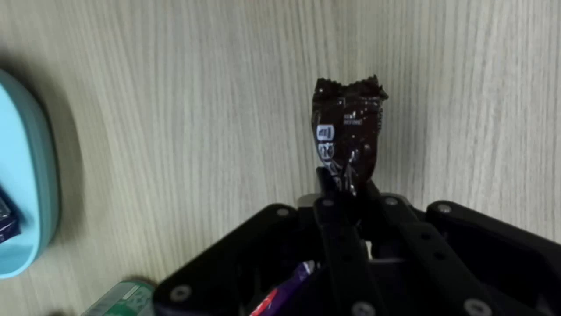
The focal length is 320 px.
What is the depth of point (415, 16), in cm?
18.6
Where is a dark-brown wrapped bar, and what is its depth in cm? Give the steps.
Location: (349, 131)
Endpoints: (312, 126), (377, 138)
Size in the image = sqrt((377 - 312)**2 + (138 - 126)**2) = 66 px
True size ~ 2.8 cm
Depth = focal length * true size / size in the image = 320 * 2.8 / 66 = 13.6 cm
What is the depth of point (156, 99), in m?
0.23
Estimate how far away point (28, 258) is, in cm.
27.0
